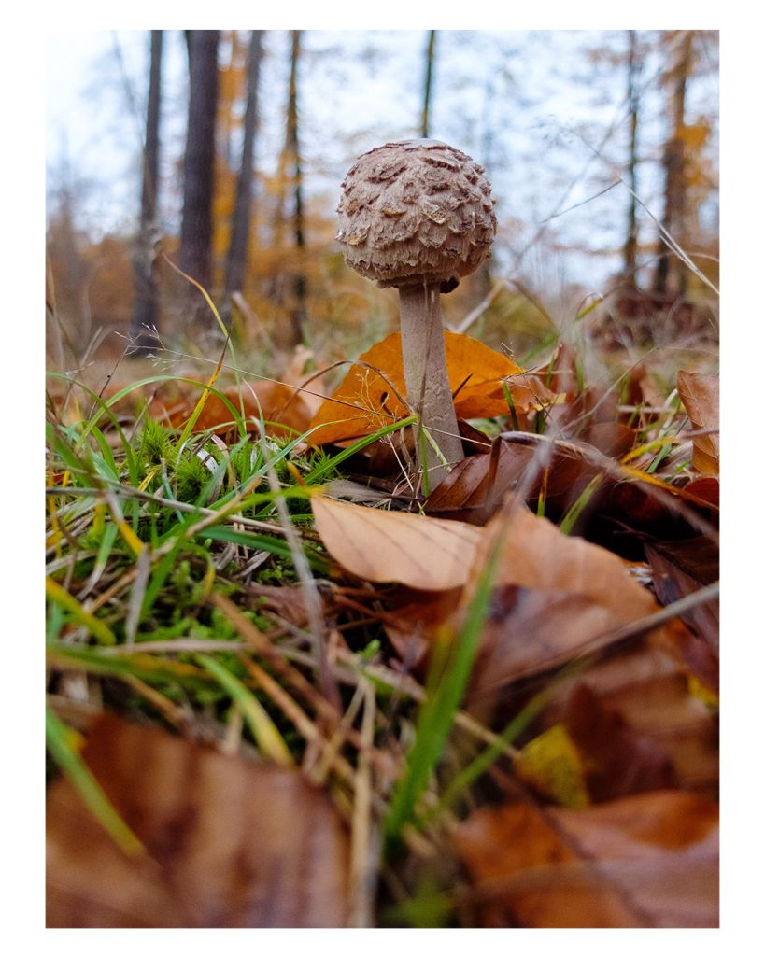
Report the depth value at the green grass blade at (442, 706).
roughly 13.9 cm
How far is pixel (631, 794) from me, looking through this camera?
roughly 14.7 cm
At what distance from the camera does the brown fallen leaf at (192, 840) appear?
roughly 13.6 cm
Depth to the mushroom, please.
roughly 27.4 cm
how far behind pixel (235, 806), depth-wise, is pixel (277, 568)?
roughly 8.4 cm
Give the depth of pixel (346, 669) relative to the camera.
roughly 17.4 cm
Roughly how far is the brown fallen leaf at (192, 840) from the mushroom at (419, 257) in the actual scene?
roughly 21.9 cm
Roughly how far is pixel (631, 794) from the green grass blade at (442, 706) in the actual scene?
roughly 4.7 cm
